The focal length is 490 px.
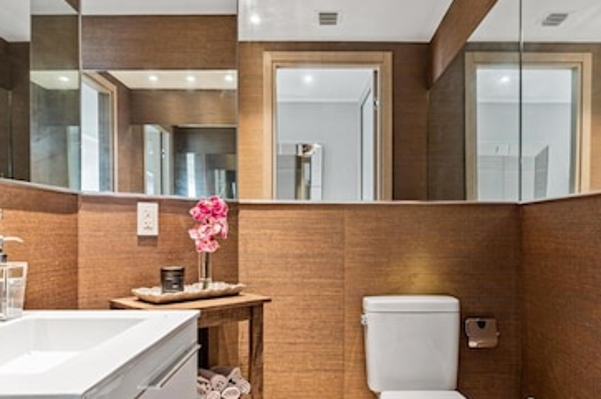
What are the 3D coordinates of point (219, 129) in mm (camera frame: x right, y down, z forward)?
(-335, -288, 2079)

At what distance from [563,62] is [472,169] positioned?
22.1 inches

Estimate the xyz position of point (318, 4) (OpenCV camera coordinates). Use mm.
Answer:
(86, -865, 2204)

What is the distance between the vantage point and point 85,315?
4.42 feet

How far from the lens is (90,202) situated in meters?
1.77

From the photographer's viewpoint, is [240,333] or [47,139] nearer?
[47,139]

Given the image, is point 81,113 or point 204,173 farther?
point 204,173

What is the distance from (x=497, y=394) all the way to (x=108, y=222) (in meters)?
1.81

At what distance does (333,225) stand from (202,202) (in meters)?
0.61

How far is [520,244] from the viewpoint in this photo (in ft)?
7.09

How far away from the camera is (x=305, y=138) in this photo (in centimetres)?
218

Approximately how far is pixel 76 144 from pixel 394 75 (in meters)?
1.34

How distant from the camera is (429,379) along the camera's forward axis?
6.49ft

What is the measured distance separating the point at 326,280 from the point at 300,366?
399 millimetres

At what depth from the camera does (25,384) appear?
29.3 inches

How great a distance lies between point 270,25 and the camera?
7.20 ft

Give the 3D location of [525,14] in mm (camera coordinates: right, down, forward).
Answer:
(989, -809, 2127)

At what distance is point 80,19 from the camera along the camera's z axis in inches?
68.4

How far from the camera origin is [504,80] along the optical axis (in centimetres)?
219

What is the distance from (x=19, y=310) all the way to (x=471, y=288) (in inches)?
68.1
